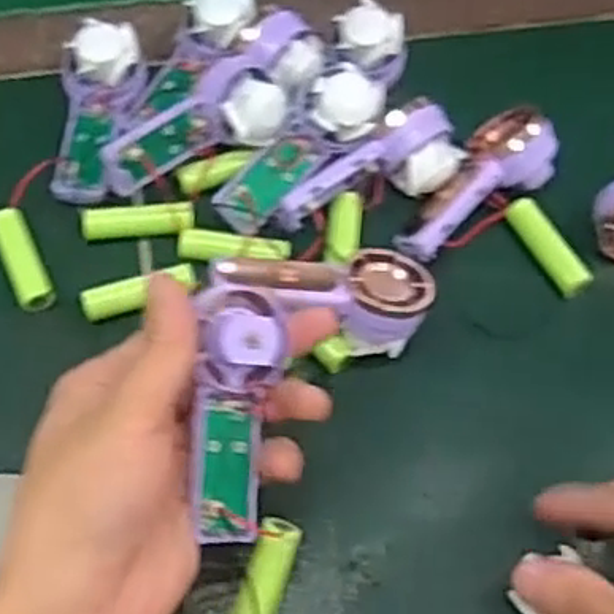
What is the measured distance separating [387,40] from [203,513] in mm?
260

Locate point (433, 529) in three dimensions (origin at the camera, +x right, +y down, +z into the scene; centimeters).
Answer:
(5.2, 9.1, 41.6)

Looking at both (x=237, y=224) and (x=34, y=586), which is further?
(x=237, y=224)

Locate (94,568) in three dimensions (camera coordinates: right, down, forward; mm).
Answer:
(-68, 83, 319)

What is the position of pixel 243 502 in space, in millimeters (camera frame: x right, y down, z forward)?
(-24, 73, 374)

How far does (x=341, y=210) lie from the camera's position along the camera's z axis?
0.473 meters

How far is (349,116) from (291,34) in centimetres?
6.2

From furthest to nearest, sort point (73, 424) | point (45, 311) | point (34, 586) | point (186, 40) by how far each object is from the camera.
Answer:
point (186, 40) → point (45, 311) → point (73, 424) → point (34, 586)

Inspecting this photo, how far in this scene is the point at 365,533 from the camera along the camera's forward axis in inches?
16.32

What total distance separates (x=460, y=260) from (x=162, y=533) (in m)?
0.189

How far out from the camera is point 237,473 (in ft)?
1.228

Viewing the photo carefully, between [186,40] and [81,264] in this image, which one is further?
[186,40]

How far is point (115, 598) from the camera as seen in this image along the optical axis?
1.078ft

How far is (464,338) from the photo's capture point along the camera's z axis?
1.477 ft

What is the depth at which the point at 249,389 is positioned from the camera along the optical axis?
0.371 metres

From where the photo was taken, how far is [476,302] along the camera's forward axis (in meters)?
0.453

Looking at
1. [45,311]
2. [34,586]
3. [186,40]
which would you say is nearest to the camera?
[34,586]

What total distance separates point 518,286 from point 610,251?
0.051 meters

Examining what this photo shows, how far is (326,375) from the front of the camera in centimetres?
44.5

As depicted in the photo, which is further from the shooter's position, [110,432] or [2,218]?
[2,218]

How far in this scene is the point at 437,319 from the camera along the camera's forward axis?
0.450m

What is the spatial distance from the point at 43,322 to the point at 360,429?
0.147 metres

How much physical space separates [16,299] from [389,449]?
176 millimetres
